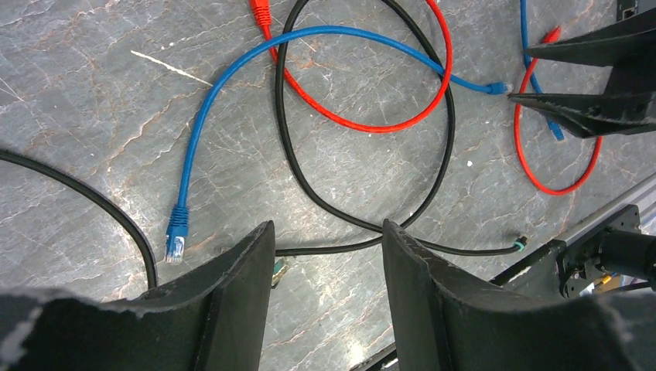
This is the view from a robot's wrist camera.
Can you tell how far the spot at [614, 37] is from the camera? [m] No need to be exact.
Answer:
I'd say 0.26 m.
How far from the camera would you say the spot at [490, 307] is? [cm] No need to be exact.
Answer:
Approximately 6 cm.
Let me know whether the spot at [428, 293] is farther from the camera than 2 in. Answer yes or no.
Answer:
Yes.
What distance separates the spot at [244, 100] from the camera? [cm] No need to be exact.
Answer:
That's 28 cm.
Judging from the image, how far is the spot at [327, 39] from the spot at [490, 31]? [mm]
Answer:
Looks like 211 mm.
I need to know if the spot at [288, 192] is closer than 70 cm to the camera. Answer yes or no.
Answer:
Yes.
